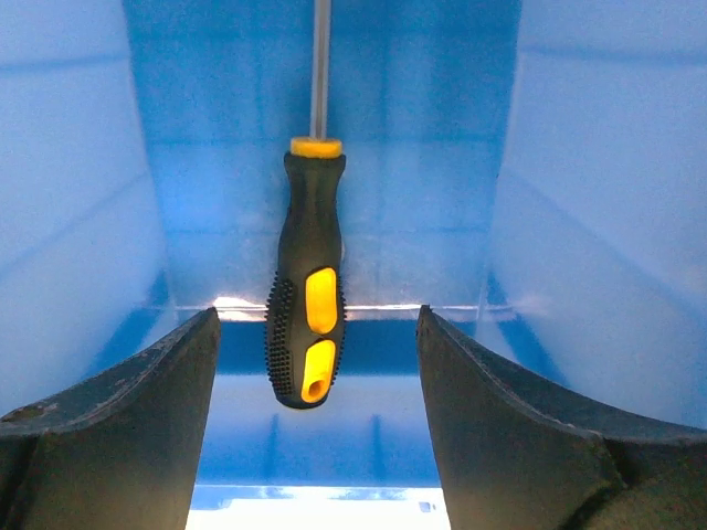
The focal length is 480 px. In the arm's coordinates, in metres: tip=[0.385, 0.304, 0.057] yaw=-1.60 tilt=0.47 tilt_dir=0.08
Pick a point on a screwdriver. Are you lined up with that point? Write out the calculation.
Screwdriver: at (306, 298)
Where the gripper would land: (319, 298)
Offset right in the image ≈ -0.004 m
Offset up in the image ≈ 0.001 m
Image right, in the arm's axes = (cos(yaw), sin(yaw)) = (cos(-1.60), sin(-1.60)) = (-0.029, -1.000)
Image up, in the arm's axes = (-sin(yaw), cos(yaw)) = (1.000, -0.029)
Move = offset right · image right + offset up · image up = -0.004 · (-0.029, -1.000) + 0.001 · (1.000, -0.029) = (0.001, 0.004) m
New position = tip + move = (0.385, 0.304) + (0.001, 0.004) = (0.386, 0.308) m
Distance to move = √(0.001² + 0.004²) = 0.004 m
Lined up (within 0.02 m)? 0.004 < 0.02, so yes
